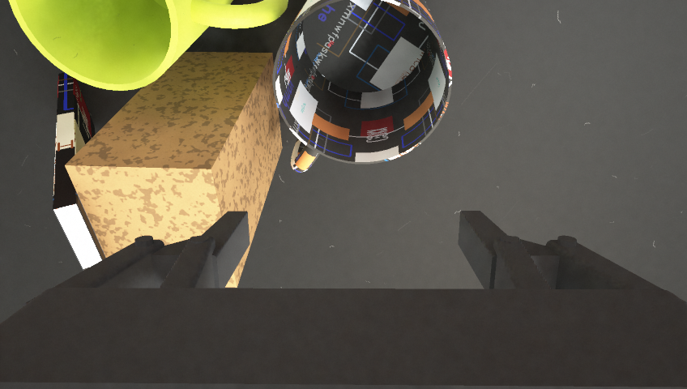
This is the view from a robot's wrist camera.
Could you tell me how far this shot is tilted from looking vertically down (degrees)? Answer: 37 deg.
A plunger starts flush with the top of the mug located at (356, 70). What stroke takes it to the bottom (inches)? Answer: 3.3 inches.
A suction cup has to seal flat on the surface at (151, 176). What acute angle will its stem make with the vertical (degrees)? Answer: 0 deg.
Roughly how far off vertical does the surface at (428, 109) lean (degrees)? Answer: 1 deg.
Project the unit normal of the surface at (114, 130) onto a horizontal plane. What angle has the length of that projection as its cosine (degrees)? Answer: 0 deg.
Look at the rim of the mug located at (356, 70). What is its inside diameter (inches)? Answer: 3.3 inches.
